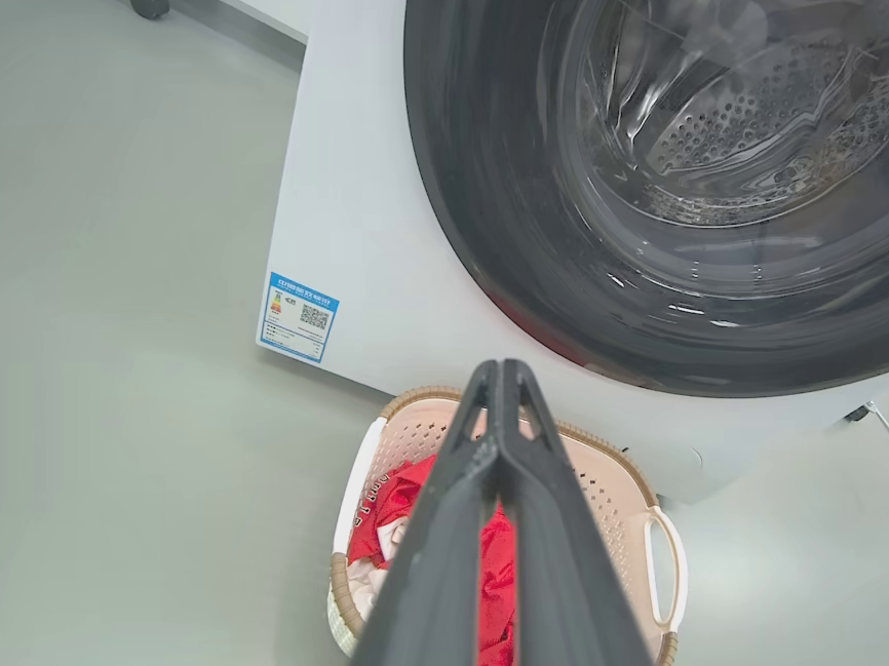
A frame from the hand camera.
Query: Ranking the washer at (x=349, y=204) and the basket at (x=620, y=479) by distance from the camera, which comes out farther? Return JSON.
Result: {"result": "basket"}
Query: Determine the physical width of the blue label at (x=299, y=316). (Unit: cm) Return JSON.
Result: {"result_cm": 7.2}
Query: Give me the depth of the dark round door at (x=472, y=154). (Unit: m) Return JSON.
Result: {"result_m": 0.354}
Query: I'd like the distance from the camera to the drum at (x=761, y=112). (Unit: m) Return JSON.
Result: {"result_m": 0.360}
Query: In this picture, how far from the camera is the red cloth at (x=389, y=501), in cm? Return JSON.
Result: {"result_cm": 48.5}
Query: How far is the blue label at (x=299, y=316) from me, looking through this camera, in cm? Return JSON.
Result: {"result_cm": 52.3}
